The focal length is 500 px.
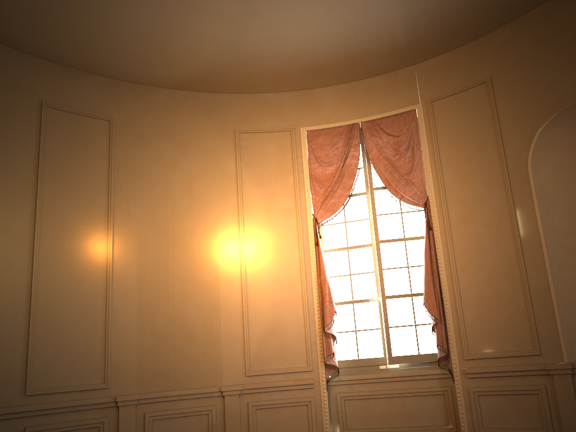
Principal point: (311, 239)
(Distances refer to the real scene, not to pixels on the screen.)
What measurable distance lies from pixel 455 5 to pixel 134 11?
3.00 m

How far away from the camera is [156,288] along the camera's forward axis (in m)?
5.18

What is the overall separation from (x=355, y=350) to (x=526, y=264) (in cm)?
200

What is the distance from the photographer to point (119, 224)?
517 cm

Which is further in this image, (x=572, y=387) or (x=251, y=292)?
(x=251, y=292)

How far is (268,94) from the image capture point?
6.04m

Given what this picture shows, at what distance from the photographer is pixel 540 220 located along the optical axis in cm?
464

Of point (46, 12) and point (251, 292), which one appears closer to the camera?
point (46, 12)

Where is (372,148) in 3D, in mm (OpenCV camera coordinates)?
(696, -1030, 5690)

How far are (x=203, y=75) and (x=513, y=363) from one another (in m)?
4.40

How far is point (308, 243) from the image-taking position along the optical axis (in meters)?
5.60

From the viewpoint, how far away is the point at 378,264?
5.48 m

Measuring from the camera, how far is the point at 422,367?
5.23 m

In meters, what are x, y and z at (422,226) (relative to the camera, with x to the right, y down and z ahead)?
(1.24, -0.14, 5.54)

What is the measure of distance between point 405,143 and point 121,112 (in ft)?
10.3

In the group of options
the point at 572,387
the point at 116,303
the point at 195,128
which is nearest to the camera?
the point at 572,387

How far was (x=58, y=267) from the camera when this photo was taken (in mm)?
4732

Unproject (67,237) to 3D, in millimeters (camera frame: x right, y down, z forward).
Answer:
(-2367, -19, 4843)

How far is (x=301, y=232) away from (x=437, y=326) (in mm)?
1783

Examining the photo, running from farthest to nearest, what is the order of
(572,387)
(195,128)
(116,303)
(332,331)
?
(195,128), (332,331), (116,303), (572,387)

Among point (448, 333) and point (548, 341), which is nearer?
point (548, 341)

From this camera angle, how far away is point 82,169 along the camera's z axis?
16.7 feet

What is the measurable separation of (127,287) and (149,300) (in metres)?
0.25
